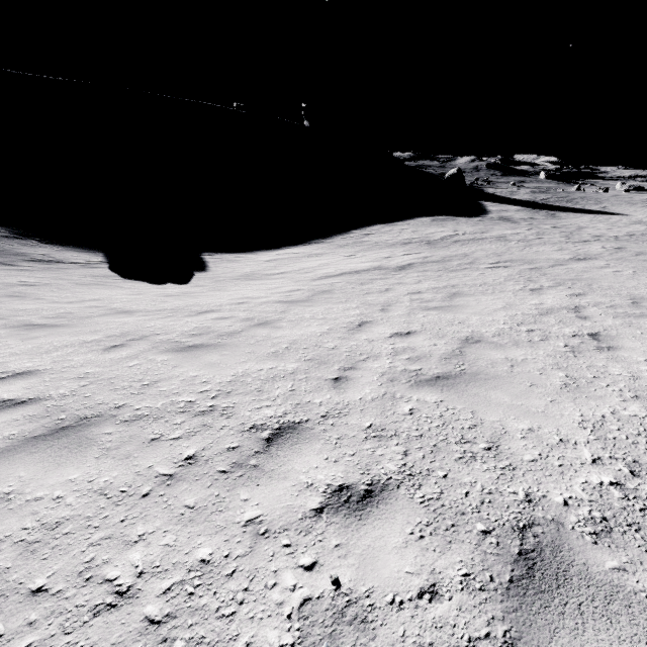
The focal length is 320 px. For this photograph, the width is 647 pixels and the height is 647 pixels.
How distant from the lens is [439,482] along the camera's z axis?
2.62 metres

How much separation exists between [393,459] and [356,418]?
739 mm

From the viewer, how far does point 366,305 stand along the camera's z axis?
8.66 meters

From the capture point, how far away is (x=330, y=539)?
2.15 m

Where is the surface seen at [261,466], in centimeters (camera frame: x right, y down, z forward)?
(-54, 125, 283)

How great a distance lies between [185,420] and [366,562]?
7.69 ft

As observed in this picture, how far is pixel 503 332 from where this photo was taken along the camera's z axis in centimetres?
609

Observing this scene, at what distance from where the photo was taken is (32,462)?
9.25ft

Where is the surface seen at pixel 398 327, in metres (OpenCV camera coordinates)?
(1.57, 0.07, 6.75)

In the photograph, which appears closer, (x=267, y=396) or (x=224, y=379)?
(x=267, y=396)

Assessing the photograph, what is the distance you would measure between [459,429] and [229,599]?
2490mm

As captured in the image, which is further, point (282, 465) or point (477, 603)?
point (282, 465)

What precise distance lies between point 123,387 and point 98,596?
2.87 metres

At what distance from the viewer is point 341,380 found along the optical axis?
4453mm

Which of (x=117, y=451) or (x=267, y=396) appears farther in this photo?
(x=267, y=396)

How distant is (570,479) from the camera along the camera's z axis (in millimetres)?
2621

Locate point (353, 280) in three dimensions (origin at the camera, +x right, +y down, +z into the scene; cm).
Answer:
(119, -171, 1291)

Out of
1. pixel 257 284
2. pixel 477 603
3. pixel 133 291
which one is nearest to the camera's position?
pixel 477 603

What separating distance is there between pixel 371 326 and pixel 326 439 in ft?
13.0

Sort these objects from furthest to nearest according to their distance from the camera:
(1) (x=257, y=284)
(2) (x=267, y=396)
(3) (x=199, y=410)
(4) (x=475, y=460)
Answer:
(1) (x=257, y=284), (2) (x=267, y=396), (3) (x=199, y=410), (4) (x=475, y=460)

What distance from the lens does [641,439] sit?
122 inches

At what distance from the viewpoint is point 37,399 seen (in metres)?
3.89

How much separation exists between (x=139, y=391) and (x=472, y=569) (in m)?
3.96
